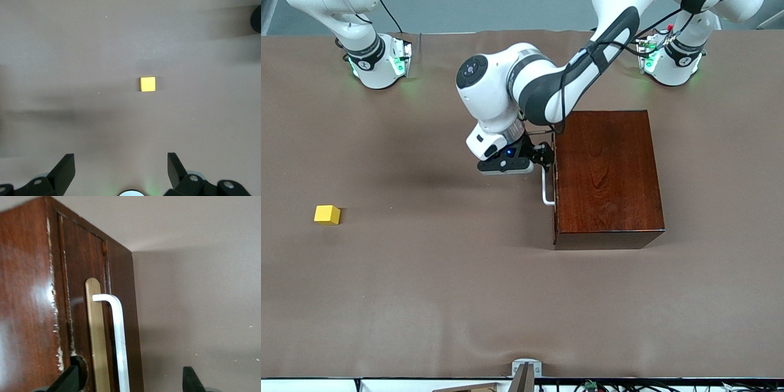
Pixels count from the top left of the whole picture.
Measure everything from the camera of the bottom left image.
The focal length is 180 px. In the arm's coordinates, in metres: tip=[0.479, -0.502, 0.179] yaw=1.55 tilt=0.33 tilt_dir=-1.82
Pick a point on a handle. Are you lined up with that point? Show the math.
Handle: pixel (119, 348)
Going straight down, the gripper lands at: (167, 339)
Gap right in the picture: about -0.023 m
Gap up in the picture: about 0.018 m, ignoring height (the point only appears below the landing spot because of the viewpoint)
Picture right, in the arm's axes = (cos(yaw), sin(yaw)) = (cos(1.55), sin(1.55)) = (0.021, 1.000)
Picture up, in the arm's axes = (-sin(yaw), cos(yaw)) = (-1.000, 0.021)
Move = gap right * picture right + gap up * picture up = -0.023 * (0.021, 1.000) + 0.018 * (-1.000, 0.021) = (-0.018, -0.023) m
New position = tip + move = (0.479, -0.502) + (-0.018, -0.023) = (0.461, -0.525) m
Length of the move = sqrt((-0.018)^2 + (-0.023)^2) = 0.029 m
Lined up (within 0.02 m)? 0.029 >= 0.02, so no
